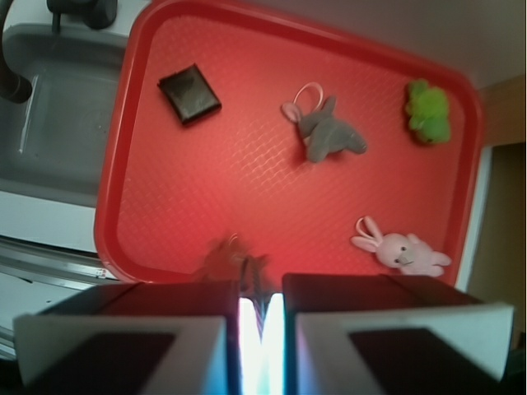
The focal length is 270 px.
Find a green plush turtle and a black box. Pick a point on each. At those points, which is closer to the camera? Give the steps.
Green plush turtle: at (428, 111), depth ≈ 29.2 cm
Black box: at (188, 92), depth ≈ 25.4 cm
Depths: 25.4 < 29.2
Closer to the camera: black box
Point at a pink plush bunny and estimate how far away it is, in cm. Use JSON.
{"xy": [403, 251], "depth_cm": 29.0}
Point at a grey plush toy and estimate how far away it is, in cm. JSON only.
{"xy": [328, 135], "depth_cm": 24.7}
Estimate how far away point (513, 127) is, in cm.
28.6
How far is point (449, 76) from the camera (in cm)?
30.2
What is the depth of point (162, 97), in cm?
27.3
